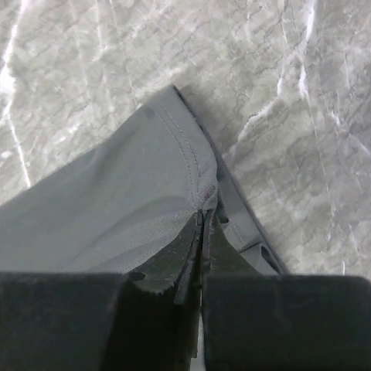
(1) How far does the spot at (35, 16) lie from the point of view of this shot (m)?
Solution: 0.226 m.
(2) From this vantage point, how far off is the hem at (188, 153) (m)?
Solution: 0.220 m.
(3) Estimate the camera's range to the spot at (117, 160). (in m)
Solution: 0.233 m.
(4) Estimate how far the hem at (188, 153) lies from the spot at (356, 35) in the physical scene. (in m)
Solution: 0.138 m.
